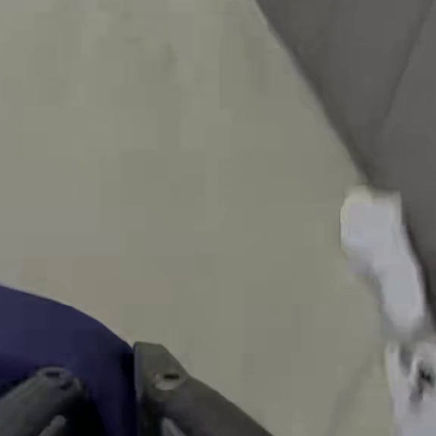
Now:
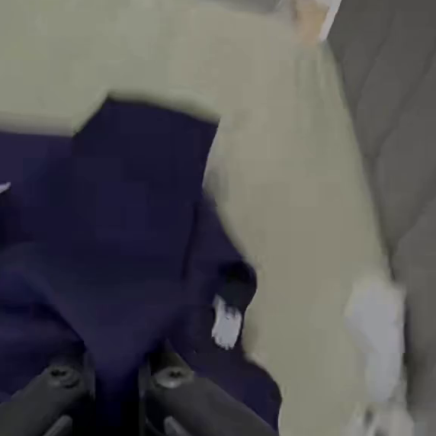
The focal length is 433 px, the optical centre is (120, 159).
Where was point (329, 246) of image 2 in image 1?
[300, 173]
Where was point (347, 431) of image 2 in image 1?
[386, 375]
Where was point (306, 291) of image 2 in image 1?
[289, 226]
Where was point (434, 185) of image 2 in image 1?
[401, 79]
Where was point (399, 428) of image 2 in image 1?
out of view
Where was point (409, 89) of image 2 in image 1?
out of view
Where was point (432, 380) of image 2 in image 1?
out of view
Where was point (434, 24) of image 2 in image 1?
out of view
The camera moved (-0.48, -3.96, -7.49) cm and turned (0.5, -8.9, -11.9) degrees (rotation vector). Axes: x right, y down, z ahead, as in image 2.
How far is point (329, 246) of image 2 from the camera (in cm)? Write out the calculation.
In image 1: (300, 173)
Lens distortion: too large to triangulate
Depth ≈ 45.9 cm
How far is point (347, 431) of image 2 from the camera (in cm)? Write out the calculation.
In image 1: (386, 375)
Lens distortion: too large to triangulate
Depth ≈ 29.9 cm
